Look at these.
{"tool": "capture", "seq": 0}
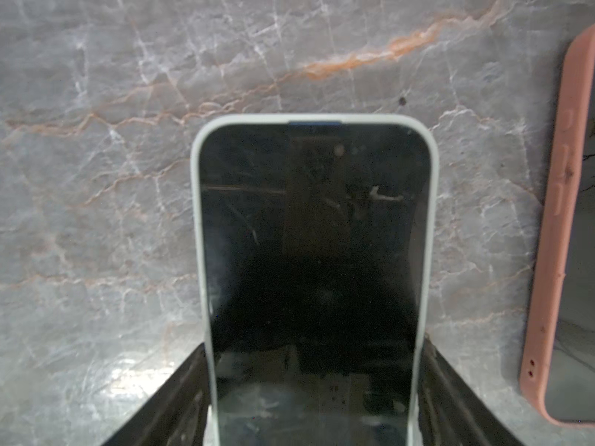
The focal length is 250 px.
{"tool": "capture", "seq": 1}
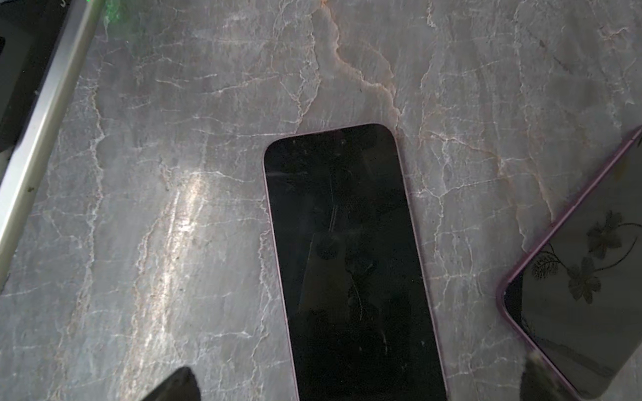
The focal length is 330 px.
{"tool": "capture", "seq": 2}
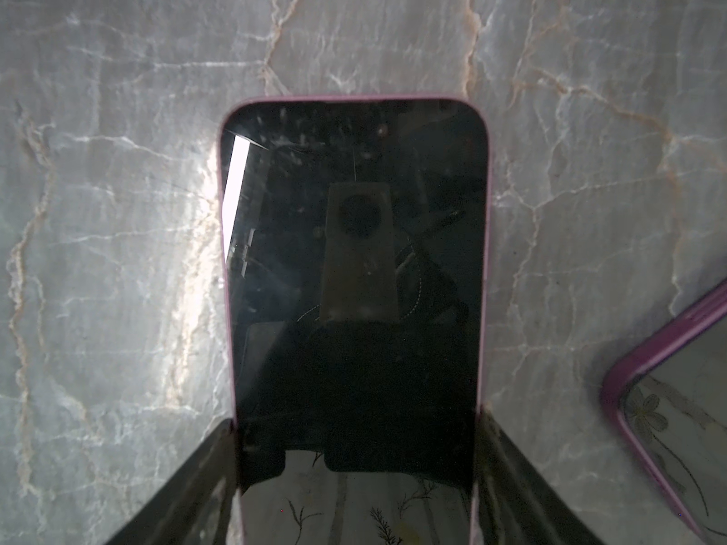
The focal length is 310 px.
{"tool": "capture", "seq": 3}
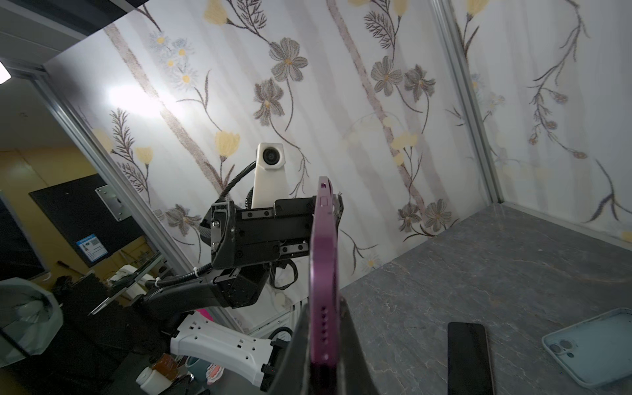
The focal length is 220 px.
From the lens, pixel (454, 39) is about 64.4 cm away.
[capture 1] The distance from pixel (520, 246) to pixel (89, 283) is 22.2 cm.
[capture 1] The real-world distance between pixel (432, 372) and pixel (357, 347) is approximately 4.0 cm.
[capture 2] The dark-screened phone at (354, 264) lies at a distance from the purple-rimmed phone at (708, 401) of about 11.2 cm.
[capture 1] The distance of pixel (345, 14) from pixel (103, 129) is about 14.4 cm.
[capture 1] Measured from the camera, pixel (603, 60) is 19.5 cm away.
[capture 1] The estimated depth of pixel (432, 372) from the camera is 16.6 cm.
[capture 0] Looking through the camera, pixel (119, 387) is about 11.0 cm away.
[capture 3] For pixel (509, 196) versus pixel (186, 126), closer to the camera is pixel (186, 126).
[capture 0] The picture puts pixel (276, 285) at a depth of 8.4 cm.
